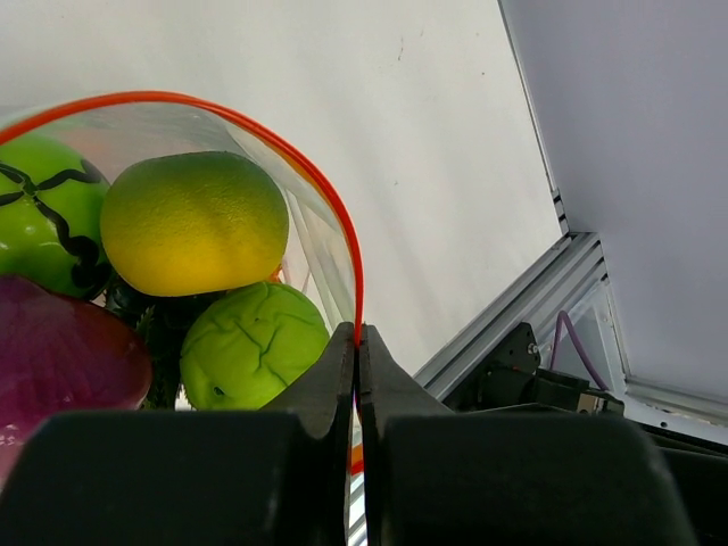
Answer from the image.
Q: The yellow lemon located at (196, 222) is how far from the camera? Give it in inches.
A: 6.6 inches from the camera.
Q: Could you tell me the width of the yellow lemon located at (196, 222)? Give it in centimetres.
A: Maybe 7.3 centimetres.
